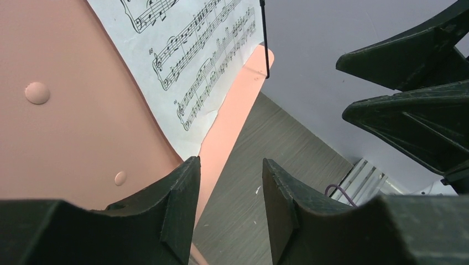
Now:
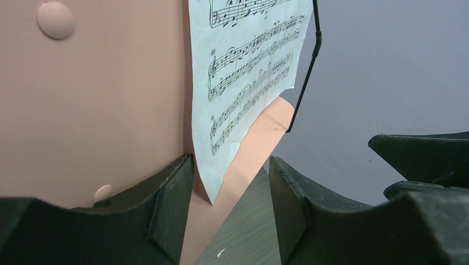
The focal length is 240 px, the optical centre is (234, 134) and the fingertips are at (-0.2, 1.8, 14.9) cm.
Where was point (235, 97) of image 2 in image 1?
[196, 75]
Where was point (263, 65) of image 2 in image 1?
[219, 34]
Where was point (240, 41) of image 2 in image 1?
[177, 27]
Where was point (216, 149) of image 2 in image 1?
[189, 125]
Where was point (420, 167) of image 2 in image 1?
[389, 72]
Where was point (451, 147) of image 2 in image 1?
[412, 43]
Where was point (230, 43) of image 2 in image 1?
[167, 35]
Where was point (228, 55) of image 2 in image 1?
[170, 45]
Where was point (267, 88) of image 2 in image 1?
[235, 51]
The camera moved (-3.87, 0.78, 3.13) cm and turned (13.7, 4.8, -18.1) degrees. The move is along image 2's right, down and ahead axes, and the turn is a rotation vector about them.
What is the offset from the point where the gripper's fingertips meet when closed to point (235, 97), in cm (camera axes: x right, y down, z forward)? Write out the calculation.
In image 1: (196, 75)
Lens distortion: small
With the camera's turn undone = (196, 75) rotated by (-13.7, -4.8, 18.1) degrees = (188, 121)
Disparity in x = 188 − 235 = -47 px
Pixels from centre = 188 − 234 = -46 px
Depth = (focal length × move right − pixels from centre × move ahead) / disparity = (240 × (-3.87) − (-46) × 3.13) / (-47) = (-928.8 − (-143.98)) / (-47) = -784.82 / (-47) = 16.7 cm
Right of the camera = (x − centre x) × depth / focal length = (235 − 234) × 16.7 / 240 = 0.1 cm
Down from the camera = (y − centre y) × depth / focal length = (97 − 134) × 16.7 / 240 = -2.6 cm
Offset = (right, down, depth) − fingertips = (0.1, -2.6, 16.7) − (-0.2, 1.8, 14.9) = (0.3, -4.4, 1.8) cm
Between the fingers? no
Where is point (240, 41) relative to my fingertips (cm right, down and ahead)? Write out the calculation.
In image 1: (177, 27)
Lens distortion: small
With the camera's turn undone = (177, 27) rotated by (-13.7, -4.8, 18.1) degrees = (187, 74)
Disparity in x = 187 − 240 = -53 px
Pixels from centre = 187 − 234 = -47 px
Depth = (focal length × move right − pixels from centre × move ahead) / disparity = (240 × (-3.87) − (-47) × 3.13) / (-53) = (-928.8 − (-147.11)) / (-53) = -781.69 / (-53) = 14.7 cm
Right of the camera = (x − centre x) × depth / focal length = (240 − 234) × 14.7 / 240 = 0.4 cm
Down from the camera = (y − centre y) × depth / focal length = (41 − 134) × 14.7 / 240 = -5.7 cm
Offset = (right, down, depth) − fingertips = (0.4, -5.7, 14.7) − (-0.2, 1.8, 14.9) = (0.6, -7.5, -0.2) cm
Between the fingers? no
